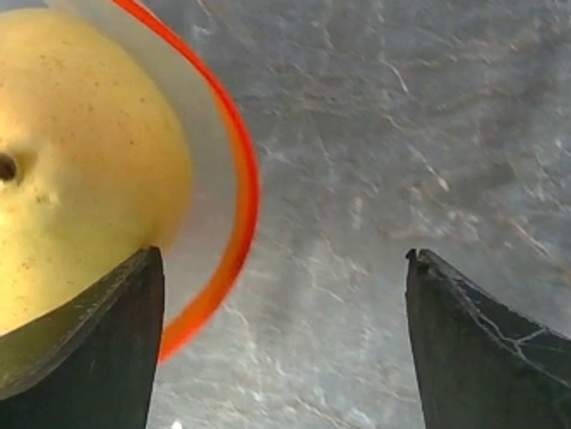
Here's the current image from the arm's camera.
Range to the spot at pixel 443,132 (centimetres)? The spot at pixel 443,132 sits about 24.0 cm away.
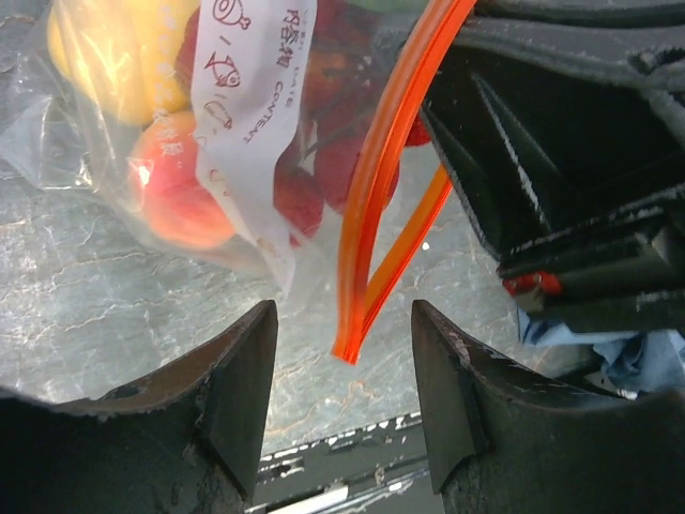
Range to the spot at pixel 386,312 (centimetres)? The spot at pixel 386,312 sits about 35.3 cm away.
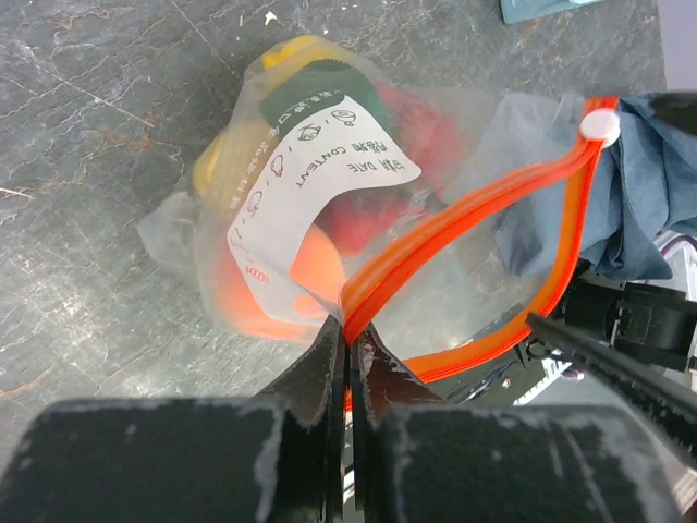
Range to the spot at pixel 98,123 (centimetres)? The spot at pixel 98,123 sits about 28.1 cm away.
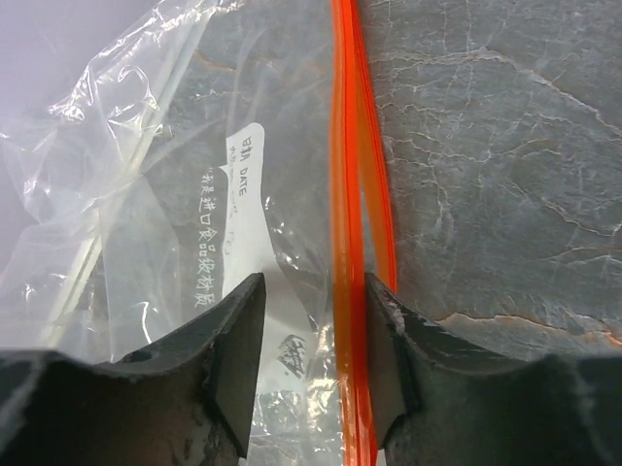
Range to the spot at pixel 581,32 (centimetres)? The spot at pixel 581,32 sits about 14.4 cm away.
